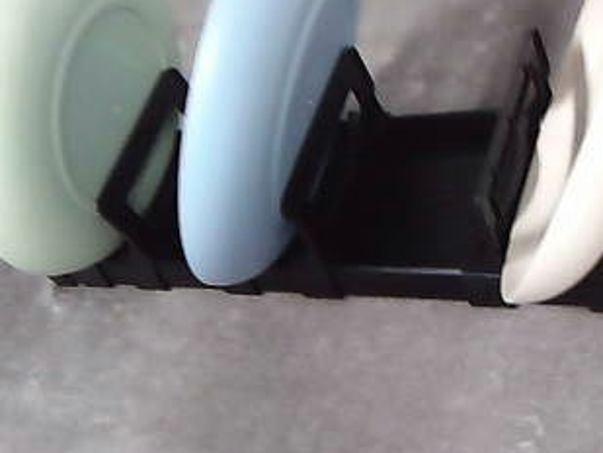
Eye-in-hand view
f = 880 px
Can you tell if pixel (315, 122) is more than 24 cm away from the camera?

Yep.

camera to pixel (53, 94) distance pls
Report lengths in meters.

0.463 m.

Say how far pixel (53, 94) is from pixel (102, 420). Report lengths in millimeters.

183 mm.

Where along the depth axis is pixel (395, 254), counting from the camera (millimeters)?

472 mm.

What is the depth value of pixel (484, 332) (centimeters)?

42.0 cm.

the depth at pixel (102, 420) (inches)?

20.0 in.

